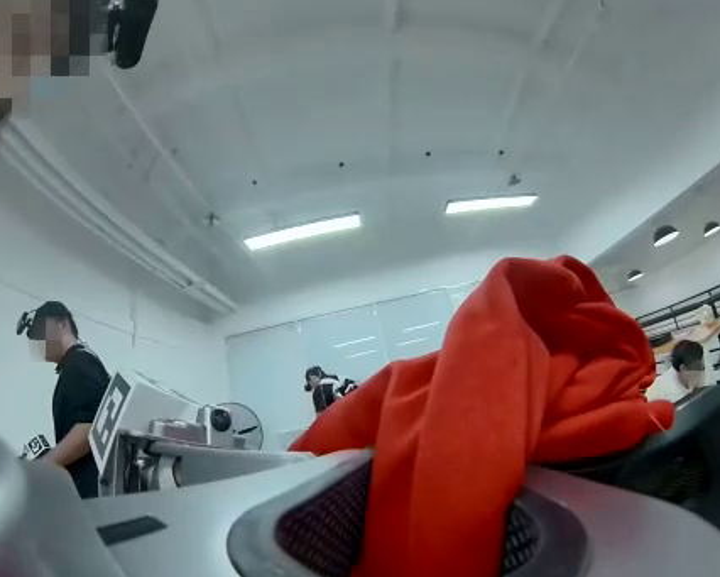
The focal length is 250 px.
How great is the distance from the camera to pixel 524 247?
12.467ft

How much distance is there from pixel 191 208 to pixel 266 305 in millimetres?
1654

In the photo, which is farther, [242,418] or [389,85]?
[242,418]

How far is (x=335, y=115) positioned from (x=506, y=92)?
1.881 metres

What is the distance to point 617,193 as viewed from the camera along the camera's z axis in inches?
89.70

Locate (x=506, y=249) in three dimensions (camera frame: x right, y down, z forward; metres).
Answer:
(2.407, -0.708, 3.821)

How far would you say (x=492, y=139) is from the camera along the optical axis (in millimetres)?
2837

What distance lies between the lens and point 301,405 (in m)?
3.175

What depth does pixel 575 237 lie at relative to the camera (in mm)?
3174

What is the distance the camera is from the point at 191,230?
2.930 m

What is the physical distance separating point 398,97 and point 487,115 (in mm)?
1109

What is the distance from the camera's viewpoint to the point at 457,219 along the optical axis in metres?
3.888

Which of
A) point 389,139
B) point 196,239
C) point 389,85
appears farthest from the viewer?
point 196,239

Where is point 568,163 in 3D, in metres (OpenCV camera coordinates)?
(3.208, -2.150, 3.096)

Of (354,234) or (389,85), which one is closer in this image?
(389,85)

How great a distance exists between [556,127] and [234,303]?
5.088 meters

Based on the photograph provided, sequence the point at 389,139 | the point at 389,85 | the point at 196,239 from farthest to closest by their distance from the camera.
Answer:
the point at 196,239 → the point at 389,139 → the point at 389,85

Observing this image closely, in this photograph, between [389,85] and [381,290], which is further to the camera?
[381,290]

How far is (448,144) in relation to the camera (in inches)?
114.60

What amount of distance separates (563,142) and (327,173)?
3.362 meters

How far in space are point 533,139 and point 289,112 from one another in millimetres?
3051

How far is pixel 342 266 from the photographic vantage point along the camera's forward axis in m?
3.925

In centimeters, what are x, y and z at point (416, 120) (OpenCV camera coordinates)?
(56.3, -189.6, 260.1)
